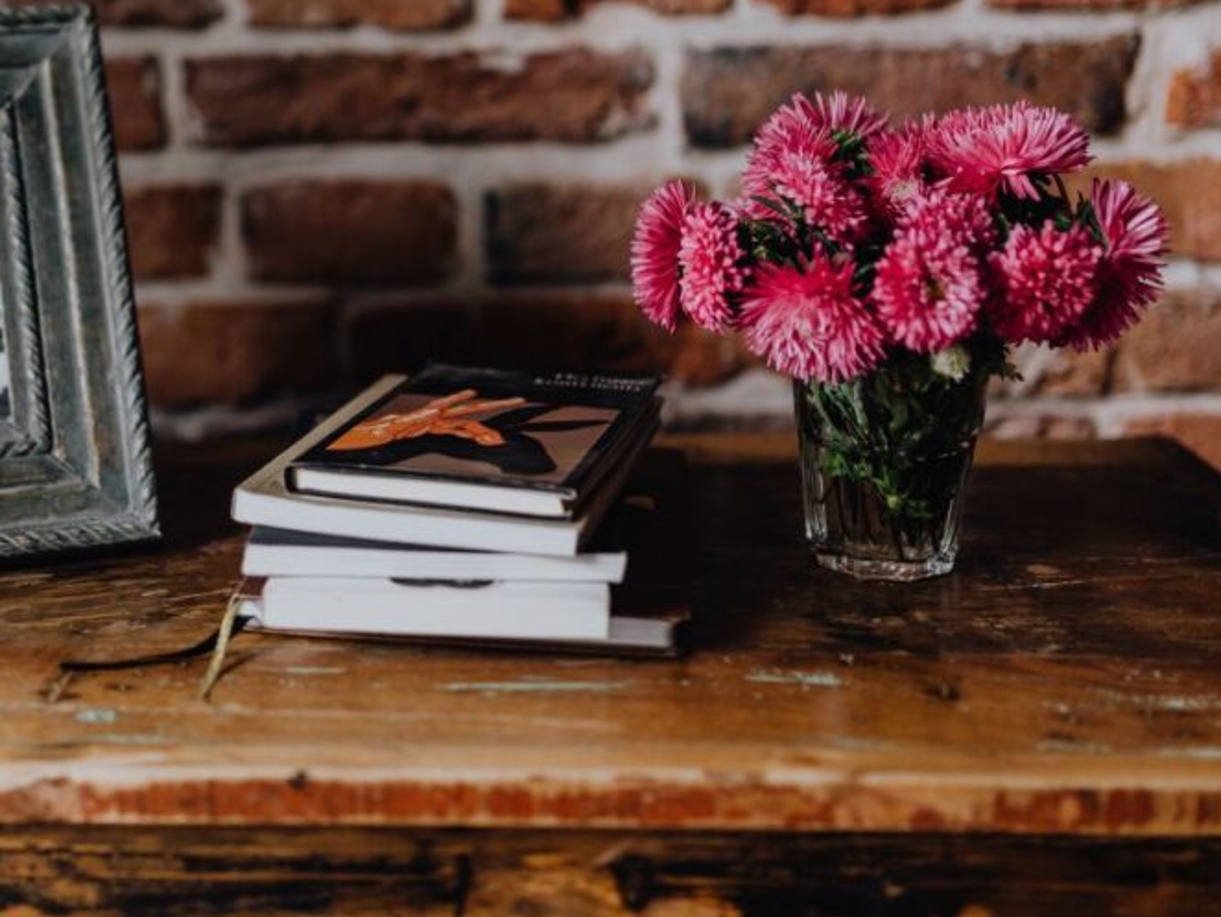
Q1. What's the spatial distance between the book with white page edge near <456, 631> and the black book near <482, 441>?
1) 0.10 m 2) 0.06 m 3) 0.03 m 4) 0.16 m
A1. 1) 0.10 m

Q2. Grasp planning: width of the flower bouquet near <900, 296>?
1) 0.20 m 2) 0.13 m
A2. 1) 0.20 m

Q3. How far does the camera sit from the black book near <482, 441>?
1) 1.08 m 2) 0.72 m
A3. 1) 1.08 m

